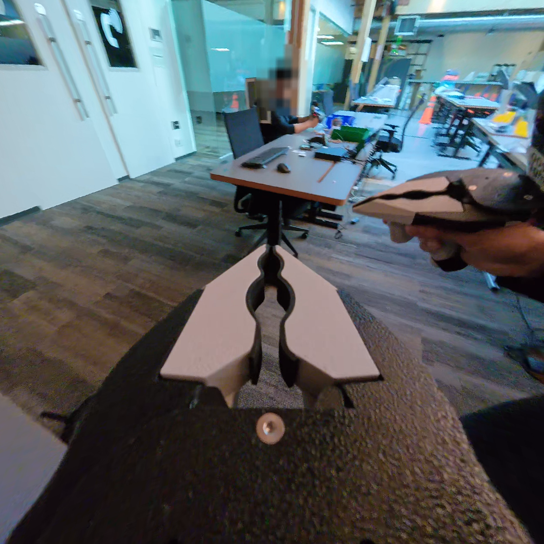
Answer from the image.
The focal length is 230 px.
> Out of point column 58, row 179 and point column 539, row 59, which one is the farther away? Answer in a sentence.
Point column 539, row 59, it's more distant.
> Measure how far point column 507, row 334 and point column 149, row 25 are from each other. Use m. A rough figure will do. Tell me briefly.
Roughly 4.9 metres in a straight line.
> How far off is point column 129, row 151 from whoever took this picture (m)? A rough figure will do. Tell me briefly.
Close to 3.1 metres.
